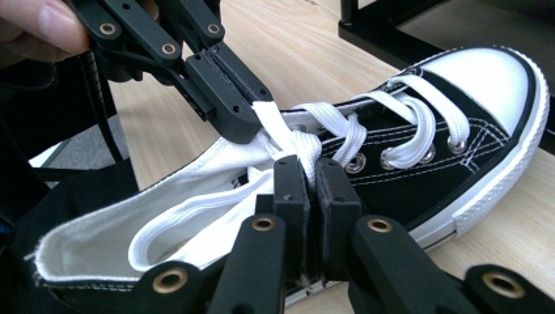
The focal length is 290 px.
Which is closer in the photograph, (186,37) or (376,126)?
(376,126)

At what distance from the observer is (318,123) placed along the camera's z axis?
0.372 feet

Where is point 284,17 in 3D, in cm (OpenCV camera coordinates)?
(0.9, -17.0, 34.5)

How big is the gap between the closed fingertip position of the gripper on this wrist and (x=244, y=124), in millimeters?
33

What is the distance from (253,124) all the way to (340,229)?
0.205 ft

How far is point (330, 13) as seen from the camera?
0.324m

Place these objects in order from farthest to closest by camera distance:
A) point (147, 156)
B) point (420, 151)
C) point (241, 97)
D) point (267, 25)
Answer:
point (267, 25)
point (147, 156)
point (241, 97)
point (420, 151)

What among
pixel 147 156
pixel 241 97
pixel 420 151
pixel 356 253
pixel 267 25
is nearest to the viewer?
pixel 356 253

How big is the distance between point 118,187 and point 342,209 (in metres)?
0.289

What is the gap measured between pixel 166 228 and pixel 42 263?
1.41 inches

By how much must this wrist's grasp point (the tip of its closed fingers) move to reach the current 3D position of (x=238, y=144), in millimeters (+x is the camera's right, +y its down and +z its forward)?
(-25, -12, 10)

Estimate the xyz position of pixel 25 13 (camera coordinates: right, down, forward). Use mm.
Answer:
(-100, -57, 113)

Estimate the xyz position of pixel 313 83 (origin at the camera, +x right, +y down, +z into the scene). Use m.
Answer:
(0.033, -0.066, 0.256)

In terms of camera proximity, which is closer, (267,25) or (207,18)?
(207,18)

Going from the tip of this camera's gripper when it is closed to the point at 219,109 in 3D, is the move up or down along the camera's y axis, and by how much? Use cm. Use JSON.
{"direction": "up", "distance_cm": 2.8}

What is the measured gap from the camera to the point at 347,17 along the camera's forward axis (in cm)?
27.6

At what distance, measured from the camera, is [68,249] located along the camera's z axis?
9.1cm

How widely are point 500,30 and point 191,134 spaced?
280mm

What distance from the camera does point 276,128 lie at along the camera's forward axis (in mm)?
106

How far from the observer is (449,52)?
0.524 ft

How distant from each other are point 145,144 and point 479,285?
0.263 m

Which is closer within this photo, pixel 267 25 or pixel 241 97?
pixel 241 97

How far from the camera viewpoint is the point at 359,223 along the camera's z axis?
6.8cm

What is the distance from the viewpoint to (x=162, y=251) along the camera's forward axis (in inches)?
4.12

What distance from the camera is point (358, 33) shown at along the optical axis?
0.880ft

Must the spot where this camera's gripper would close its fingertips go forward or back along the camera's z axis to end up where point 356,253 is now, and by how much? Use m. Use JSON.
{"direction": "back", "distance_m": 0.047}

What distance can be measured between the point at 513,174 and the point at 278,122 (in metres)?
0.099
